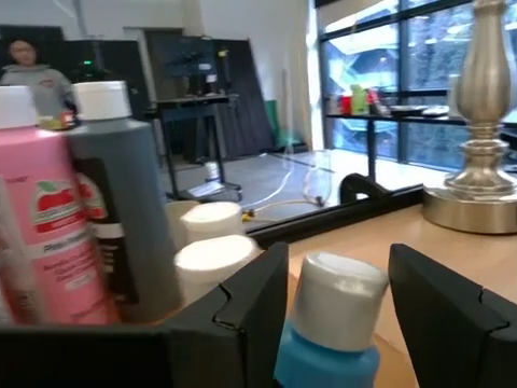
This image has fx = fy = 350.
Q1. Which side of the pink bottle near (14, 155) is the white-capped blue bottle near (327, 359) not on, right or left?
A1. Left

Q2. Measured horizontally, which is nearer the right border of the photo: the white-capped blue bottle near (327, 359) or the pink bottle near (14, 155)?
A2. The white-capped blue bottle

Q3. Cutting away the image from the top down, is the pink bottle near (14, 155) gone before the white-capped blue bottle near (327, 359)?
A3. Yes

